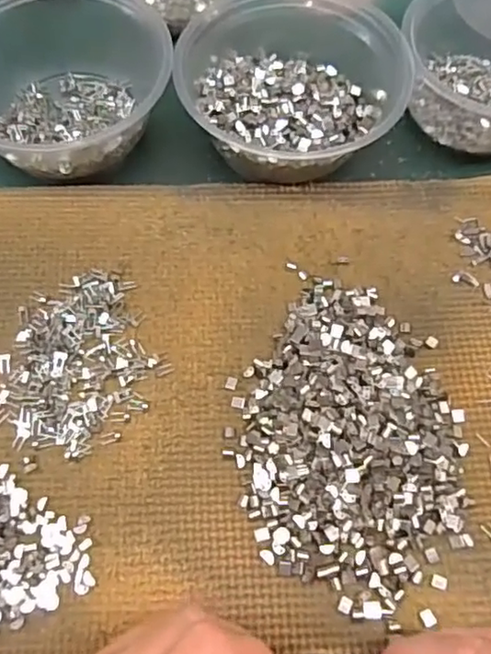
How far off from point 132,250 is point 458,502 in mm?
217

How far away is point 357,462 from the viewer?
0.977ft

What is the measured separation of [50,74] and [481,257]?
0.302 meters

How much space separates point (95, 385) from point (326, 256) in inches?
6.01

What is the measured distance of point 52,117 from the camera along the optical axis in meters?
0.395

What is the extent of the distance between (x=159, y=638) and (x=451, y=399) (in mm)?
189

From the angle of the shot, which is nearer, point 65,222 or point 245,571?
point 245,571

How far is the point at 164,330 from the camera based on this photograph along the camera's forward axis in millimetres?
335

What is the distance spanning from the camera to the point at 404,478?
0.991 ft

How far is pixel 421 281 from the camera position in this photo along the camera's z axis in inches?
14.05

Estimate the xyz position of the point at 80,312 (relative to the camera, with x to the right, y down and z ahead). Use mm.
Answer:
(-90, -8, 329)

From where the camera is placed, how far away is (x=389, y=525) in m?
0.299

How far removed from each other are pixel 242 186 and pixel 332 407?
0.153 meters

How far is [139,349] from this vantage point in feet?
1.077

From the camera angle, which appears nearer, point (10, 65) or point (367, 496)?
point (367, 496)

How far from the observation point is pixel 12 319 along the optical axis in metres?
0.330

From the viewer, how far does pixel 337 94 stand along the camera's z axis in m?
0.383

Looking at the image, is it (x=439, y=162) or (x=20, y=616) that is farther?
(x=439, y=162)

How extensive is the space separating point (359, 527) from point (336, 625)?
43 millimetres

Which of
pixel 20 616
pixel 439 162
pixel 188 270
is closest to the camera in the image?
pixel 20 616

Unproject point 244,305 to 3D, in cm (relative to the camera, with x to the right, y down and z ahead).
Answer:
(-0.1, -1.2, 34.4)

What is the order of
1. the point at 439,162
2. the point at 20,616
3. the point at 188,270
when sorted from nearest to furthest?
the point at 20,616, the point at 188,270, the point at 439,162

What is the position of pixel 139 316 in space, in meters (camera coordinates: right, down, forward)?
(-0.059, -0.006, 0.337)
